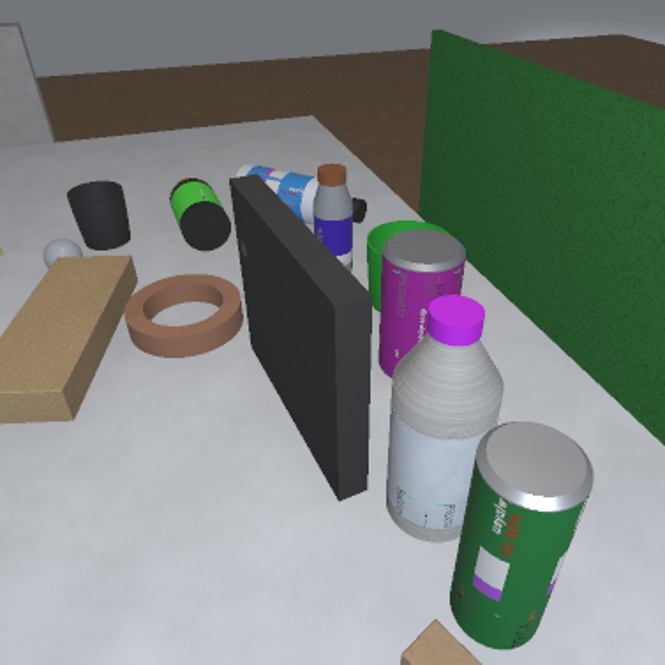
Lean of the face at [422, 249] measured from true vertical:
90 deg
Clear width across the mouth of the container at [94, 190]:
5 cm
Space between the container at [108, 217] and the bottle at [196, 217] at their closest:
5 cm
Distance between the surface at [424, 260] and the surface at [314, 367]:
13 cm
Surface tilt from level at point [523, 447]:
0 deg
